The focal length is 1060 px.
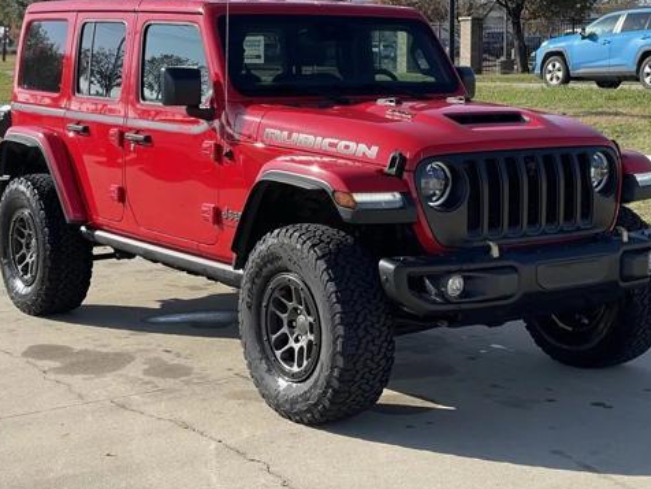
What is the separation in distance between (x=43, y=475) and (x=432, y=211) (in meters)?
1.95

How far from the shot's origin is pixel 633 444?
466 centimetres

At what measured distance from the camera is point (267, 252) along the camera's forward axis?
16.0ft

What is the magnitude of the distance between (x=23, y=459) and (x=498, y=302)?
6.98ft

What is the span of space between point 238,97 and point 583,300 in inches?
79.2

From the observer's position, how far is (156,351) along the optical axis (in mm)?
6200

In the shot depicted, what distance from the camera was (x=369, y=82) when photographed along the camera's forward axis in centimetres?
590

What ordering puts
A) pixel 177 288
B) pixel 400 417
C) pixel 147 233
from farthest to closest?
pixel 177 288, pixel 147 233, pixel 400 417

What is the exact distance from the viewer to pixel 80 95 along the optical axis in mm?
6590

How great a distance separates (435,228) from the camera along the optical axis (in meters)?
4.56

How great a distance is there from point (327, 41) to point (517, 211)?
1.74 m

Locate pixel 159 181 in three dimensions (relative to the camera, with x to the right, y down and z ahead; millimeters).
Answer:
(-915, -347, 5881)

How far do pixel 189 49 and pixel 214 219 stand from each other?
0.98 m

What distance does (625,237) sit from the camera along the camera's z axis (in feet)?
16.2

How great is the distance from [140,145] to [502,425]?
256 cm

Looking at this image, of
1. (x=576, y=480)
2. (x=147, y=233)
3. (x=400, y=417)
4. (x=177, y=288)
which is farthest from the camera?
(x=177, y=288)

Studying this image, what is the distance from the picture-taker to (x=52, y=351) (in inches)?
246

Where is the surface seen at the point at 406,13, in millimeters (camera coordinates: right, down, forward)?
(484, -1375, 6281)

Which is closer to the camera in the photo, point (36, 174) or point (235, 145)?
point (235, 145)

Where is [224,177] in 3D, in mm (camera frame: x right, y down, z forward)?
(-508, -339, 5386)

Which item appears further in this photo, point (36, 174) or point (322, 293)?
point (36, 174)

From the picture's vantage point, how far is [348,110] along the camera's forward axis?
5253 mm

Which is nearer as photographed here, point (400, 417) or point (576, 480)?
point (576, 480)
